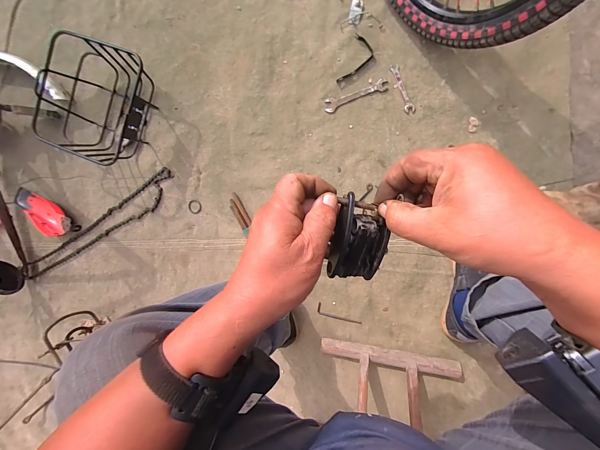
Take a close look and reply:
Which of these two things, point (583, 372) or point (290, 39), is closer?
point (583, 372)

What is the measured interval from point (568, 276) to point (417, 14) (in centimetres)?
63.7

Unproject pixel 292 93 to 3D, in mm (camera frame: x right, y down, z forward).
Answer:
(-19, -323, 671)

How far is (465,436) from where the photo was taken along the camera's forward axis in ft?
1.051

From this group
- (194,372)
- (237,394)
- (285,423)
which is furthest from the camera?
(285,423)

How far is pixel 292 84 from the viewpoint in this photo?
0.666m

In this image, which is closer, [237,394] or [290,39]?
[237,394]

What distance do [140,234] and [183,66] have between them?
1.488 ft

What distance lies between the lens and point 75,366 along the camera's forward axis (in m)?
0.261

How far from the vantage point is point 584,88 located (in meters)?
0.580

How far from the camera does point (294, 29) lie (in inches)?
25.39

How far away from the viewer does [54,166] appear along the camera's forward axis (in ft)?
2.444

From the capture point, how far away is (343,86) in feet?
2.126

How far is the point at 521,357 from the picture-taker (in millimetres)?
169

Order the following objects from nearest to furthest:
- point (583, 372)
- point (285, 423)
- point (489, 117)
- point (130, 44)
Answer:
1. point (583, 372)
2. point (285, 423)
3. point (489, 117)
4. point (130, 44)

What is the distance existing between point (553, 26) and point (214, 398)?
0.900 metres

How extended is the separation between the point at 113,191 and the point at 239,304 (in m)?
0.704

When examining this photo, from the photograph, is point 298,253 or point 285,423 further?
point 285,423

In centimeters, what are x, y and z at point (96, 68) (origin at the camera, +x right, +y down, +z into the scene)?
(-52.2, -40.1, 70.1)

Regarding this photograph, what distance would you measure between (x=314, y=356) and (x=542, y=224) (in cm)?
65.4

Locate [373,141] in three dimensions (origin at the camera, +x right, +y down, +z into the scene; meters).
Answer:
(0.174, -0.199, 0.647)

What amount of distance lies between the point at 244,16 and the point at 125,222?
1.984 ft

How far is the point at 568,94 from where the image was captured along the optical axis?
0.592m
